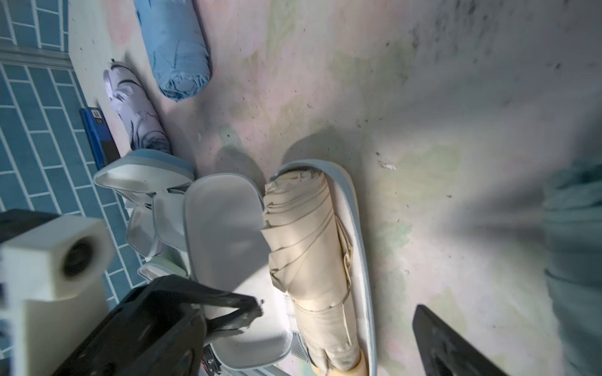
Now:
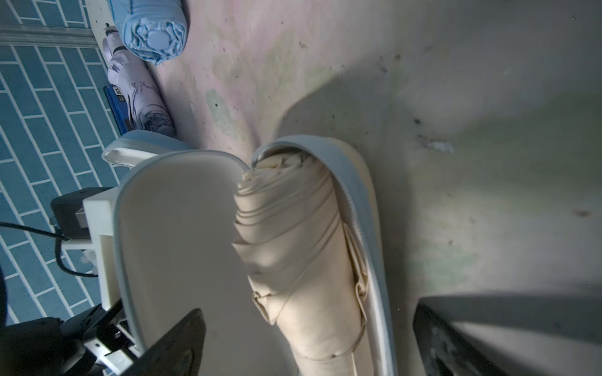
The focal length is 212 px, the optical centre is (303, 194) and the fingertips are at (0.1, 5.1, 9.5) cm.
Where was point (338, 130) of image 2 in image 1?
[331, 157]
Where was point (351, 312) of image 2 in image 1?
[341, 275]
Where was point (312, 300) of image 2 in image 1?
[318, 262]
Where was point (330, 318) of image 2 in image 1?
[329, 276]
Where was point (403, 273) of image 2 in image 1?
[372, 246]
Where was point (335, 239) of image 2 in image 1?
[331, 224]
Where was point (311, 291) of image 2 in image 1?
[320, 255]
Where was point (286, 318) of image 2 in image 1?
[299, 279]
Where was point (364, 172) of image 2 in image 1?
[350, 181]
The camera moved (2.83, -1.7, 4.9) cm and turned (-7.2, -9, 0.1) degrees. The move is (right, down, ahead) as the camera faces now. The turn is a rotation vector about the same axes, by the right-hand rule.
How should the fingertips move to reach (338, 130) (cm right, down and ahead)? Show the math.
In image 1: (331, 157)
Lens distortion: small
Corrected for the turn = (331, 157) rotated by (7.2, 9, -0.1) degrees = (367, 127)
Parallax in x = 367 − 338 = 29 px
Pixels from centre = 367 − 303 = 64 px
Depth = (focal length × move right − pixels from centre × move ahead) ÷ parallax = (212 × 2.83 − 64 × 4.9) ÷ 29 = (599.96 − 313.6) ÷ 29 = 286.36 ÷ 29 = 9.9 cm
Right of the camera ≈ 1.6 cm
Down from the camera ≈ -2.8 cm
Offset = (right, down, depth) − fingertips = (1.6, -2.8, 9.9) − (0.1, 5.1, 9.5) = (1.5, -7.9, 0.4) cm
Between the fingers? no
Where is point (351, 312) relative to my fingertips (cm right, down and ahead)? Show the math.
In image 1: (341, 275)
Lens distortion: small
Corrected for the turn = (341, 275) rotated by (7.2, 9, -0.1) degrees = (375, 248)
Parallax in y = 248 − 312 = -64 px
Pixels from centre = 248 − 194 = 54 px
Depth = (focal length × move down − pixels from centre × move ahead) ÷ parallax = (212 × (-1.7) − 54 × 4.9) ÷ (-64) = (-360.4 − 264.6) ÷ (-64) = -625 ÷ (-64) = 9.8 cm
Right of the camera ≈ 2.2 cm
Down from the camera ≈ 5.0 cm
Offset = (right, down, depth) − fingertips = (2.2, 5.0, 9.8) − (0.1, 5.1, 9.5) = (2.1, -0.1, 0.3) cm
Between the fingers? maybe
